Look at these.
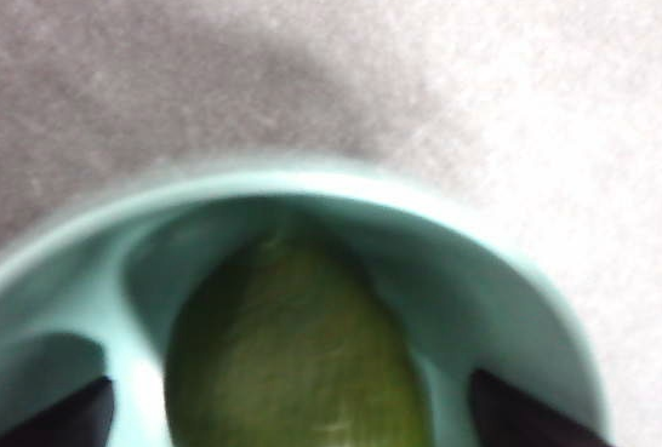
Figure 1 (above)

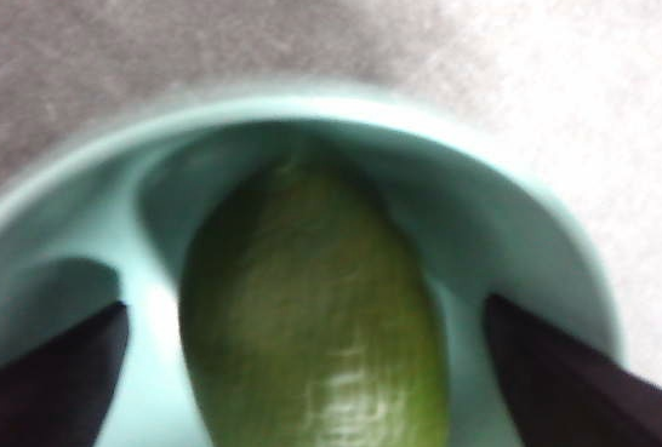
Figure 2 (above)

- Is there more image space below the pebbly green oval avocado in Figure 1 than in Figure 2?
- no
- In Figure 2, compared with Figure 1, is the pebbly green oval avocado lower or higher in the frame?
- higher
